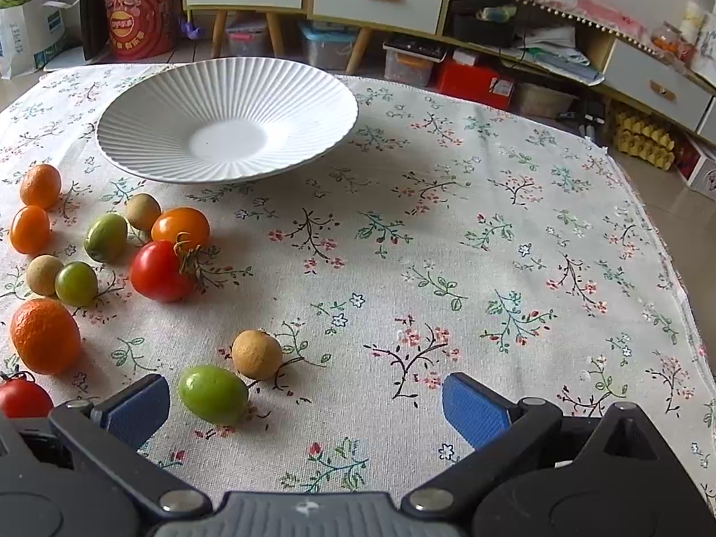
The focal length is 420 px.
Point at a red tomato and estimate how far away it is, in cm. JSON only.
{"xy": [155, 275], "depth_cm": 21.9}
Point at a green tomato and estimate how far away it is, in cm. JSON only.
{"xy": [216, 396], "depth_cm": 18.5}
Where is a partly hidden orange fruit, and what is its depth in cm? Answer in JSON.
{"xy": [45, 337], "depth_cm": 18.2}
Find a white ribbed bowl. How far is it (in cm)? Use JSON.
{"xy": [241, 116], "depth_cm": 35.8}
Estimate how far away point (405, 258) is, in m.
0.275
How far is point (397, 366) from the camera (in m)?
0.223
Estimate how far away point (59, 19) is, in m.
1.209
